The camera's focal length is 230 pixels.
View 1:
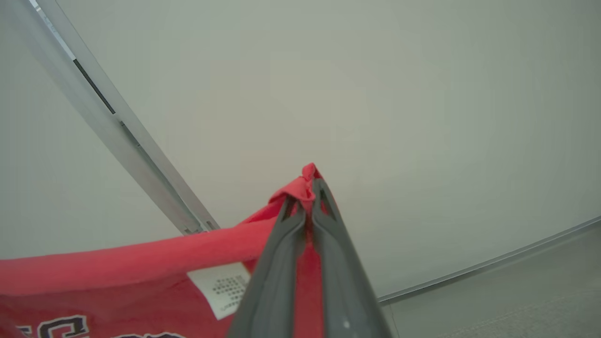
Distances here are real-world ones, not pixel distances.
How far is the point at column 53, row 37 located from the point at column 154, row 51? 17.6 centimetres
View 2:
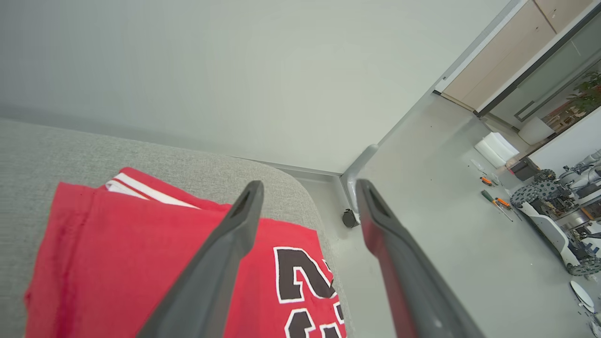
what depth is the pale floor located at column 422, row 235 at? 110.5 centimetres
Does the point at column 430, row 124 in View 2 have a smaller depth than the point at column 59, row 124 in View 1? no
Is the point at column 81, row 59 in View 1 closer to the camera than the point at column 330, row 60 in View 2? yes
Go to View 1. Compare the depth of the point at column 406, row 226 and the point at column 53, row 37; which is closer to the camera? the point at column 53, row 37
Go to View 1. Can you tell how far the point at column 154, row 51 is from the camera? 37.0 centimetres
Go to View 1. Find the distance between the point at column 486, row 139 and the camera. 46.4 centimetres
